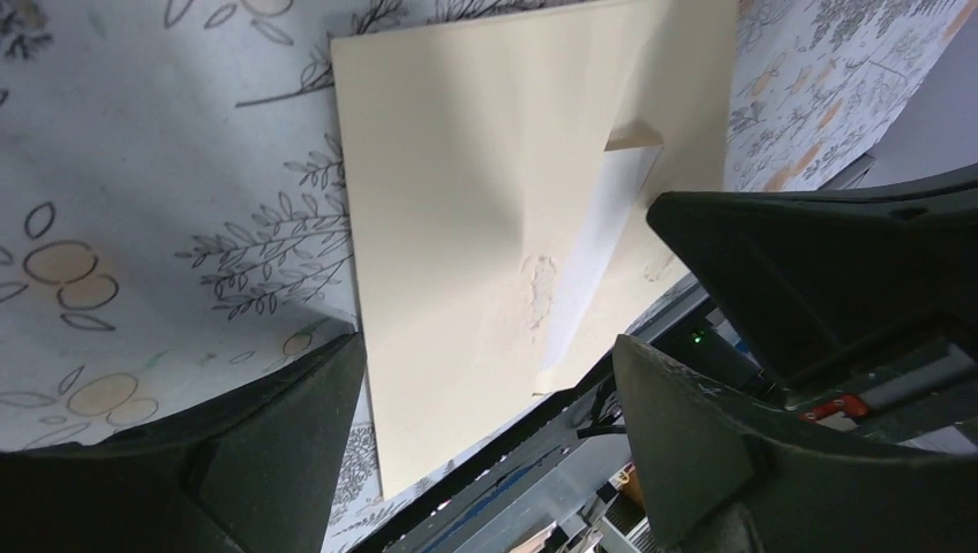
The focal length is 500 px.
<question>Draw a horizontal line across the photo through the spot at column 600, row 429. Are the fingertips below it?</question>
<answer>no</answer>
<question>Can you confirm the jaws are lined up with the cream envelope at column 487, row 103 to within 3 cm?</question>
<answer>no</answer>
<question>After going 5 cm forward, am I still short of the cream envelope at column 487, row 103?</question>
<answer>no</answer>
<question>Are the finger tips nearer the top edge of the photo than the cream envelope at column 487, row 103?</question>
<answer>no</answer>
